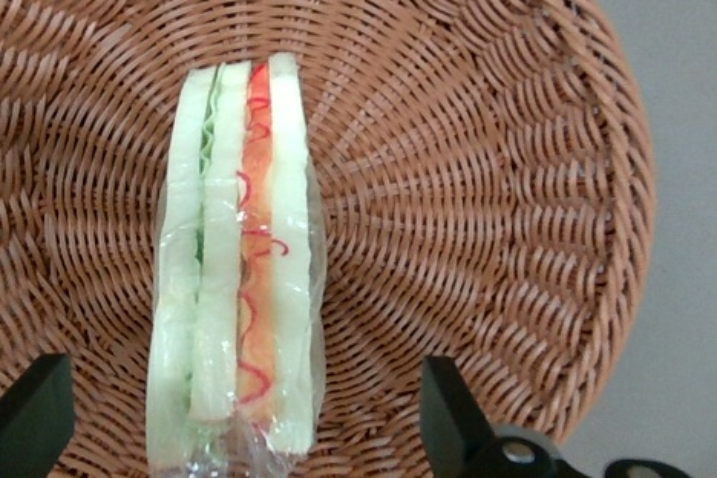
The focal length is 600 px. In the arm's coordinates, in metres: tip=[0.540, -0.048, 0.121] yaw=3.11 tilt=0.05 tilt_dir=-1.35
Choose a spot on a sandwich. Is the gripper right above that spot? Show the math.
Sandwich: pixel (235, 305)
Spot straight below the gripper: (253, 353)
Offset right in the picture ≈ -0.006 m
Offset up in the picture ≈ 0.011 m
Picture right, in the arm's axes = (cos(yaw), sin(yaw)) = (cos(3.11), sin(3.11)) = (-1.000, 0.032)
Picture up, in the arm's axes = (-sin(yaw), cos(yaw)) = (-0.032, -1.000)
Move = offset right × picture right + offset up × picture up = -0.006 × (-1.000, 0.032) + 0.011 × (-0.032, -1.000) = (0.006, -0.011) m
Goal = tip + move = (0.540, -0.048) + (0.006, -0.011) = (0.546, -0.059) m
Length of the move = √(0.006² + (-0.011)²) = 0.013 m
Lined up (within 0.02 m)? 0.013 < 0.02, so yes
